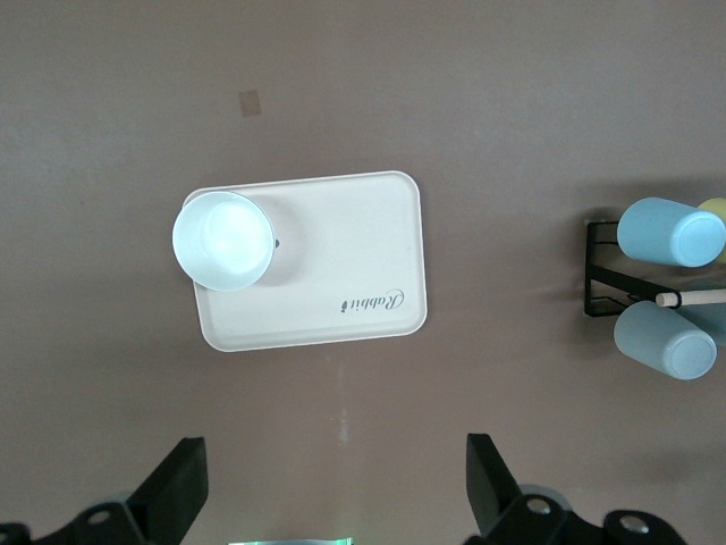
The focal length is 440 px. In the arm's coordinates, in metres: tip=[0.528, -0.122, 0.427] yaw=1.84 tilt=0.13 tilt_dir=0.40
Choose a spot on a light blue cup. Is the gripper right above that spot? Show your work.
Light blue cup: pixel (661, 232)
Spot straight below the gripper: (352, 252)
Offset right in the picture ≈ 0.327 m
Offset up in the picture ≈ 0.035 m
Picture right, in the arm's axes = (cos(yaw), sin(yaw)) = (cos(1.84), sin(1.84)) = (-0.266, 0.964)
Picture up, in the arm's axes = (-sin(yaw), cos(yaw)) = (-0.964, -0.266)
Move = offset right × picture right + offset up × picture up = 0.327 × (-0.266, 0.964) + 0.035 × (-0.964, -0.266) = (-0.121, 0.306) m
New position = tip + move = (0.528, -0.122) + (-0.121, 0.306) = (0.407, 0.184) m
Distance to move = √((-0.121)² + 0.306²) = 0.329 m
Lined up (within 0.02 m)? 0.329 ≥ 0.02, so no
